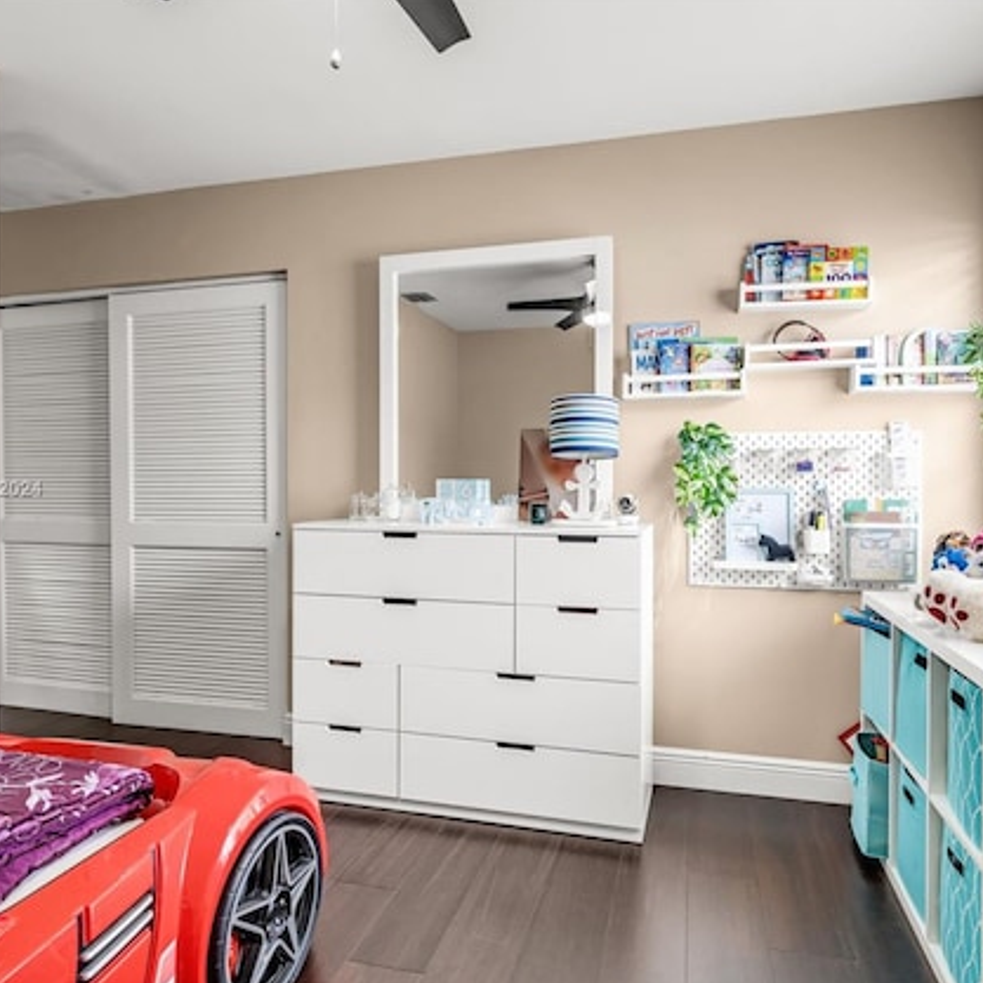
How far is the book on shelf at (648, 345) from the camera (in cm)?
266.6
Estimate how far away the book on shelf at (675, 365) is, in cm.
263.5
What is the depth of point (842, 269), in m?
2.469
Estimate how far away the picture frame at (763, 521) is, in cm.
260.4
